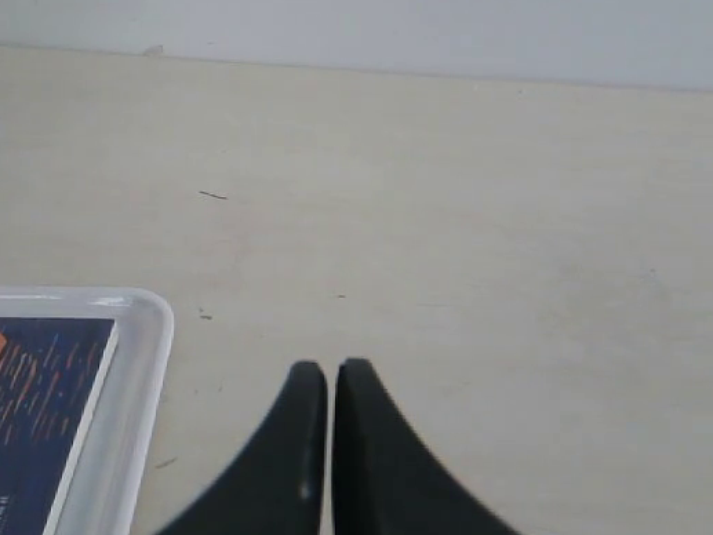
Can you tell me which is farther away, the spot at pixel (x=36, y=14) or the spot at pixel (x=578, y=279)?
The spot at pixel (x=36, y=14)
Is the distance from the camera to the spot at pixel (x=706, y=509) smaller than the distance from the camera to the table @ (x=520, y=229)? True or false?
True
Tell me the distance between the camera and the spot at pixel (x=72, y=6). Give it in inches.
Roughly 25 inches
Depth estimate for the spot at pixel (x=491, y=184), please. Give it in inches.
Roughly 20 inches
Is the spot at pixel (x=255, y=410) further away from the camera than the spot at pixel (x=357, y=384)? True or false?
True
